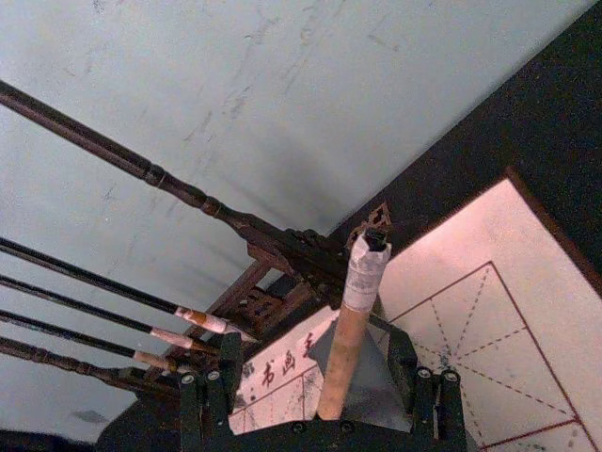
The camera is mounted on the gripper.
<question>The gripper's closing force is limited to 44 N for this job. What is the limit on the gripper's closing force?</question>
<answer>44 N</answer>
<question>What's the camera's distance to the spot at (377, 350)? I need it in m.</question>
<answer>approx. 0.215 m</answer>
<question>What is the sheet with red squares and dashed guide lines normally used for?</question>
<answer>Practising Chinese calligraphy</answer>
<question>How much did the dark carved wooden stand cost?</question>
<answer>I can't tell its price from the photo.</answer>
<question>Determine whether the handle at (347, 349) or the spot at (281, 153) is closer to the camera.</question>
<answer>the handle at (347, 349)</answer>
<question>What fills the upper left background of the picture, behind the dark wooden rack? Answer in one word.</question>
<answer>Wall</answer>
